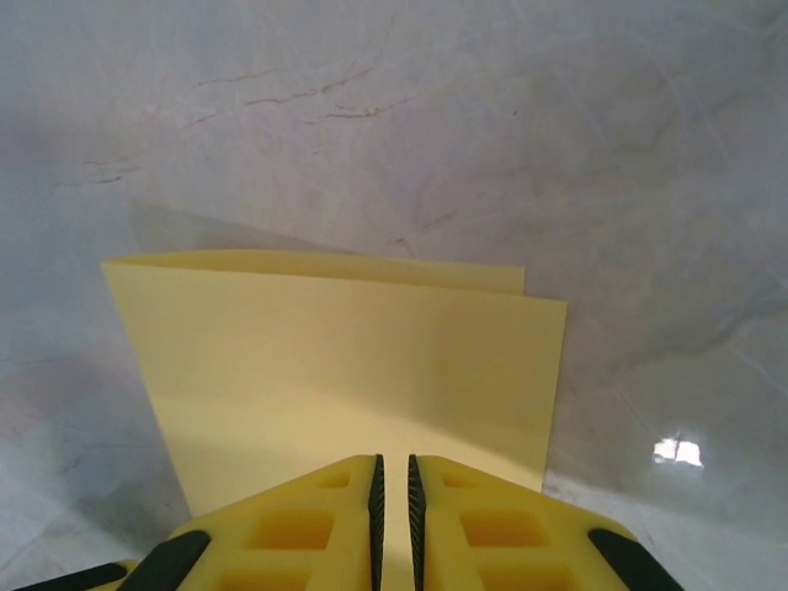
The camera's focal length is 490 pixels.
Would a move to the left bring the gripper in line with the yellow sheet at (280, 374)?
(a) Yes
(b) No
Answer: (a)
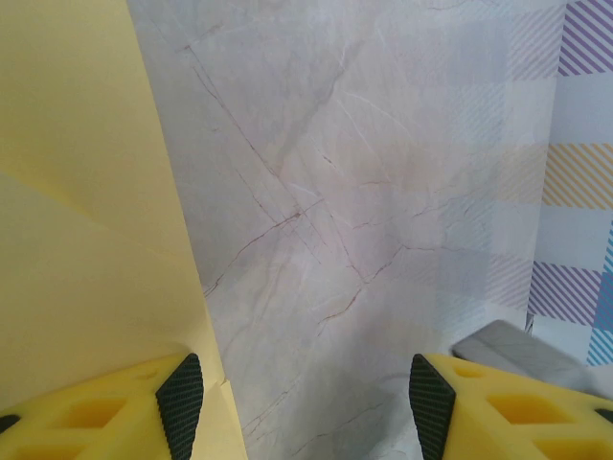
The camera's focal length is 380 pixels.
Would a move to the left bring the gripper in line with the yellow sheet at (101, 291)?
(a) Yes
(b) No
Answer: (a)
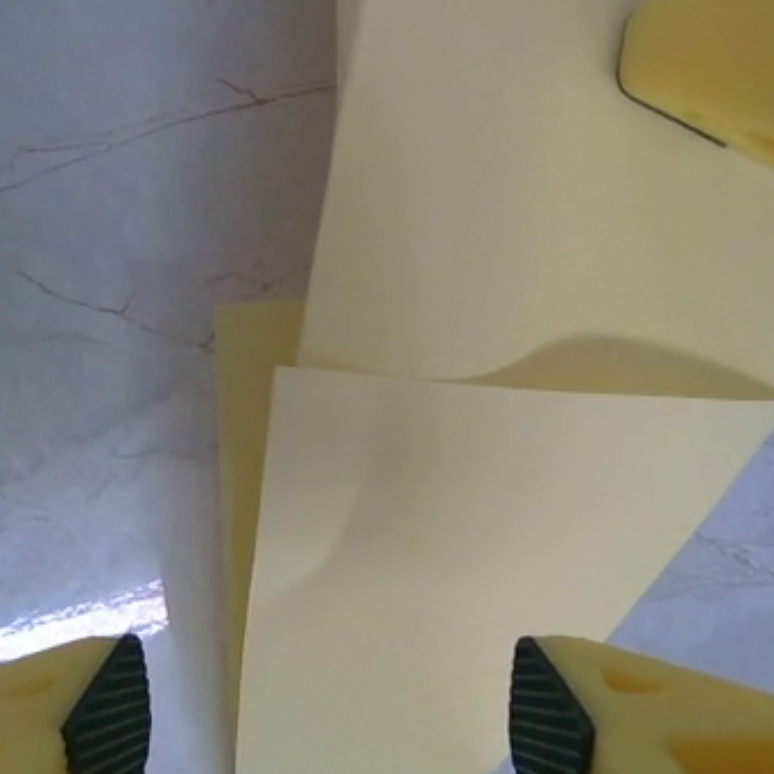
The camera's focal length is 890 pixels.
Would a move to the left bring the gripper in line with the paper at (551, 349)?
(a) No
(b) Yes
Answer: (a)
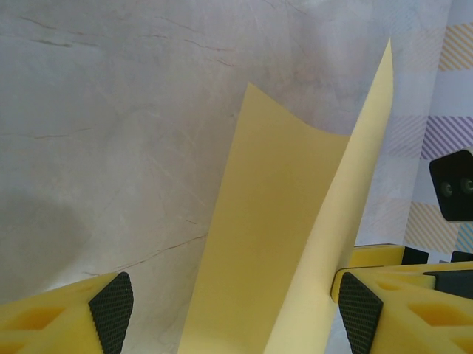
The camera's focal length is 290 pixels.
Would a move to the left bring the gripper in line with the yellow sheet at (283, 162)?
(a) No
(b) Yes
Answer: (a)
